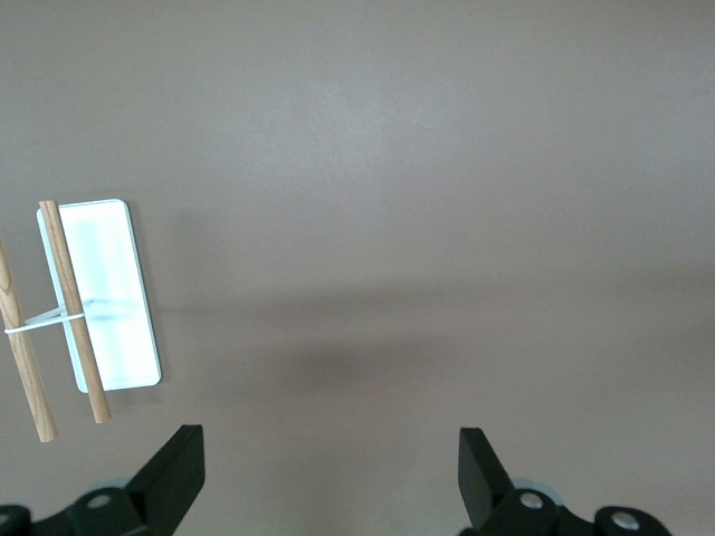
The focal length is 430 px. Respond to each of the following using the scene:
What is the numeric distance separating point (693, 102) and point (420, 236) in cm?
36.2

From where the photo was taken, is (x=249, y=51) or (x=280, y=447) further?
(x=280, y=447)

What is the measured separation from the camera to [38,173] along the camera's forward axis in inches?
20.06

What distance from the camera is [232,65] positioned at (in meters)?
0.494

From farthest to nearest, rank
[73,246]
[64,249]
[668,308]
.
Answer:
[668,308]
[73,246]
[64,249]

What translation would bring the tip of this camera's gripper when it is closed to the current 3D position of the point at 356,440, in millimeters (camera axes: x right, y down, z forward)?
(5, 164, 419)

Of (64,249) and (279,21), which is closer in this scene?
(64,249)

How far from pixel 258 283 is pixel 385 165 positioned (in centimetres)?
21.3

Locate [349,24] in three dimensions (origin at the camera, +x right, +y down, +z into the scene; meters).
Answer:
(-0.013, -0.283, 0.489)

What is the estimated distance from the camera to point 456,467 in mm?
594

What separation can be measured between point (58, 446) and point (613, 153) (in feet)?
2.649

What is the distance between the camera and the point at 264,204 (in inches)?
20.60

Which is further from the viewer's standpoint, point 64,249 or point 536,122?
point 536,122

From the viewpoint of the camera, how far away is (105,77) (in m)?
0.493

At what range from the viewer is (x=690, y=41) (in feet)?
1.650

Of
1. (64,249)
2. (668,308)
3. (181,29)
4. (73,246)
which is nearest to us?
(64,249)

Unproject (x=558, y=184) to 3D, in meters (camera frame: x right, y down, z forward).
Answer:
(0.242, -0.108, 0.528)

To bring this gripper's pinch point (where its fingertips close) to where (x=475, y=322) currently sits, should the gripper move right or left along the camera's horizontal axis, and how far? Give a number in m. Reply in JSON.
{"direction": "right", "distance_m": 0.158}

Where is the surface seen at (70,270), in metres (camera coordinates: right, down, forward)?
(-0.293, -0.002, 0.433)

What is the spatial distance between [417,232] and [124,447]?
1.579ft

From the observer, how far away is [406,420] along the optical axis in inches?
22.81

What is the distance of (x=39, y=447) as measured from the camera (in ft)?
1.878

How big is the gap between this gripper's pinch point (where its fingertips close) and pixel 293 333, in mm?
397

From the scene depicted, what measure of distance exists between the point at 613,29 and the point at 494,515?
0.584m

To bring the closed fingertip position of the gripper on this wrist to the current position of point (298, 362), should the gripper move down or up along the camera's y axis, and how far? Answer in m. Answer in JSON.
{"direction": "down", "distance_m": 0.054}

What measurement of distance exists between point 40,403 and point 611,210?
0.674 m

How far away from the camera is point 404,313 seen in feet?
1.813
